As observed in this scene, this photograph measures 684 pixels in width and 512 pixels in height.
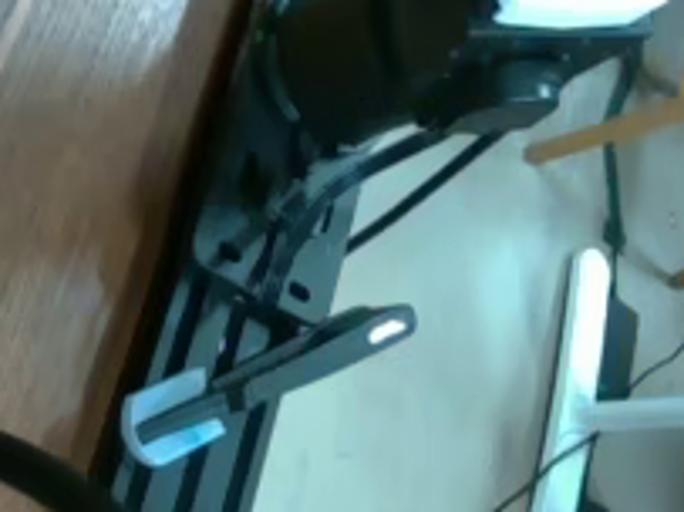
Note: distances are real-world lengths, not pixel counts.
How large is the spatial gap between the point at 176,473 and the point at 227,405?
0.029 m

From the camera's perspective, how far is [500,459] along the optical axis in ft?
5.822

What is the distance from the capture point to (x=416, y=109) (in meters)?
0.375

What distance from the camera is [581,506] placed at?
188.8cm

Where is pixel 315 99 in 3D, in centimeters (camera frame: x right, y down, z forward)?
(-1.1, -5.7, 40.1)

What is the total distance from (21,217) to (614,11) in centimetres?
20.2

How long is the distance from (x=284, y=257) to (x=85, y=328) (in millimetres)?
78

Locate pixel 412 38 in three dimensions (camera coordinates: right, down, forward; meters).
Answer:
(0.021, -0.068, 0.347)

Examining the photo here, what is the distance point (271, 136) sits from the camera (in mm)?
411

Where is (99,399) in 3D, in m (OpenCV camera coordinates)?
(-0.086, 0.051, 0.380)

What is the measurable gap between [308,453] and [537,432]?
0.505m

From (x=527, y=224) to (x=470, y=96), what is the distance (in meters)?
1.591

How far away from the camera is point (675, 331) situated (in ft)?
7.032

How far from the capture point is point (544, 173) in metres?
1.964

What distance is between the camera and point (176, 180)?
41.7 centimetres

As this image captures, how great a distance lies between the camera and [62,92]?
389 millimetres

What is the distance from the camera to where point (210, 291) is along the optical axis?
39.4cm
